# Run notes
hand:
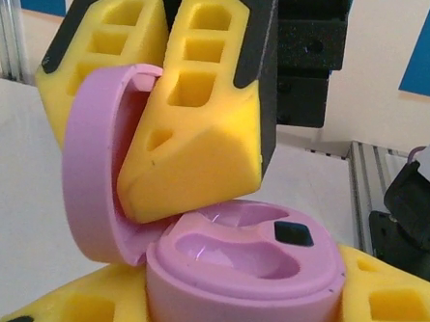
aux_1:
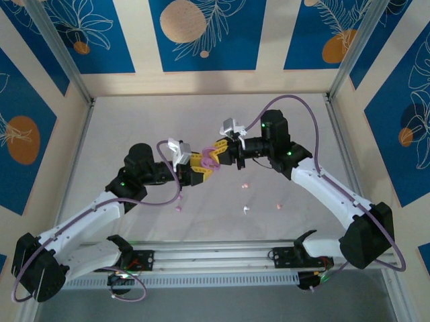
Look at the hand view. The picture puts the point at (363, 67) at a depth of 0.656 m.
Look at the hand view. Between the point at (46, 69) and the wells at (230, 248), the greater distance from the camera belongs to the point at (46, 69).
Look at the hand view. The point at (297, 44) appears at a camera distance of 0.131 m.
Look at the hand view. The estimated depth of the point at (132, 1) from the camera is 0.106 m.
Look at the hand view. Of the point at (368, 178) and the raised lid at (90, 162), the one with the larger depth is the point at (368, 178).
